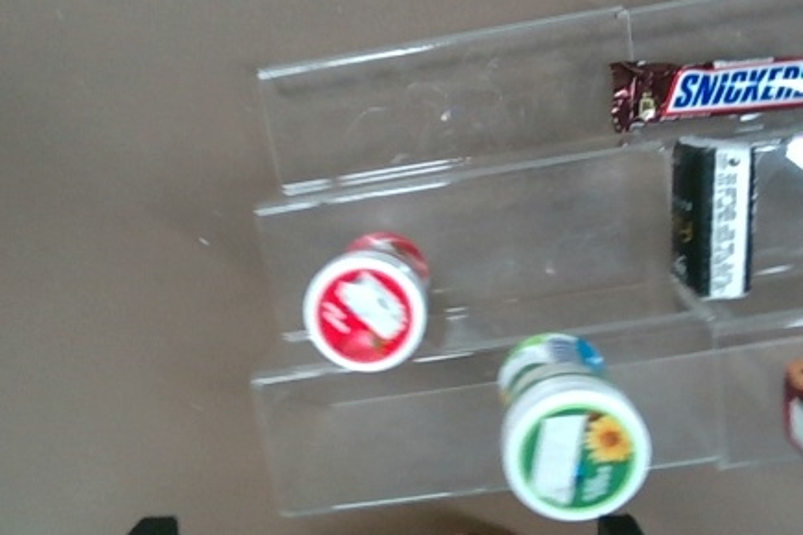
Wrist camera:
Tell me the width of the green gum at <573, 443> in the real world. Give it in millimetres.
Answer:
55 millimetres
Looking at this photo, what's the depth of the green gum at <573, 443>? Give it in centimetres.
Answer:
26.6 centimetres
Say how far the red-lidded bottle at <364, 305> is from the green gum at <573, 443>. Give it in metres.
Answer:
0.112 metres
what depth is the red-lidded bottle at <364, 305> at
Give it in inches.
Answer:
12.7 inches
